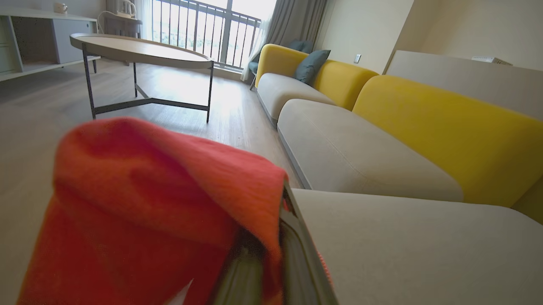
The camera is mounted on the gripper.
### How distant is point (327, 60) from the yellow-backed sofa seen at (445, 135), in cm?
It's about 176.6cm.

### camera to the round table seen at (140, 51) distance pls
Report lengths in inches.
Depth: 44.1in.

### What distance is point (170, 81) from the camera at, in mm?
Its depth is about 2449mm.

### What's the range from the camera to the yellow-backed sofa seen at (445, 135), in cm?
It's about 93.2cm away.

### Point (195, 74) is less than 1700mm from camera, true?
no

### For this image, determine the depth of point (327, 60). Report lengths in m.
It's 2.399m away.

